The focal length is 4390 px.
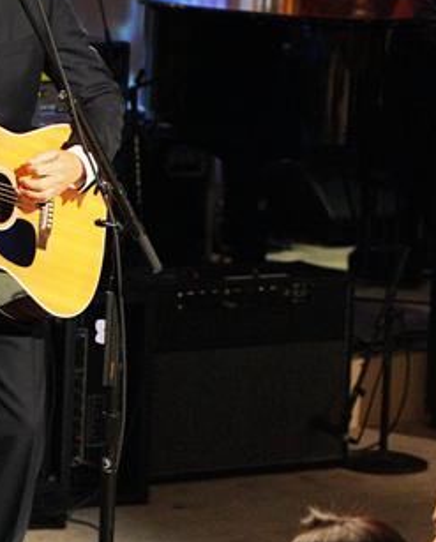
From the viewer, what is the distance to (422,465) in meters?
14.2

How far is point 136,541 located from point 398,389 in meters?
3.07

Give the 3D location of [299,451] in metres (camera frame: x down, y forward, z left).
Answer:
(0.58, 14.10, -0.26)

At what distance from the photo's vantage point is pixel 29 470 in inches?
389

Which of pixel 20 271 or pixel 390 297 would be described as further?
pixel 390 297

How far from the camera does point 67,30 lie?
9.80 m

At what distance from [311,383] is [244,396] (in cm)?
36

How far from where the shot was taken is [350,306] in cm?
1417

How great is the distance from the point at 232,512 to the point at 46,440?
795 millimetres

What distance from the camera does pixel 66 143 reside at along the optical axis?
31.7 feet

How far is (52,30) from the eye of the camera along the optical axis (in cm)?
973

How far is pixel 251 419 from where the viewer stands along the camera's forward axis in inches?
546

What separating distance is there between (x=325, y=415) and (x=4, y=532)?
432 cm

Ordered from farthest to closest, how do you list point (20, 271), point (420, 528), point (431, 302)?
1. point (431, 302)
2. point (420, 528)
3. point (20, 271)

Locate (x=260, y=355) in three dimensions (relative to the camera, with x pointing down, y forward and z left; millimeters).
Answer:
(267, 13845, -134)

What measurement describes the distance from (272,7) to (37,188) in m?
7.59

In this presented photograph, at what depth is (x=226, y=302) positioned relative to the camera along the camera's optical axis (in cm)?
1364

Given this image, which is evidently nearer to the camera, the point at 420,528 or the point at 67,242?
the point at 67,242

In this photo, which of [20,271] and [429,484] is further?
[429,484]

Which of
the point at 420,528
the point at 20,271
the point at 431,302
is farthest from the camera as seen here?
the point at 431,302

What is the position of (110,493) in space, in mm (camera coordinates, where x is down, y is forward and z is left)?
(460, 9067, 223)

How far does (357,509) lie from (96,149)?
423 centimetres

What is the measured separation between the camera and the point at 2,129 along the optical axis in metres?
9.43
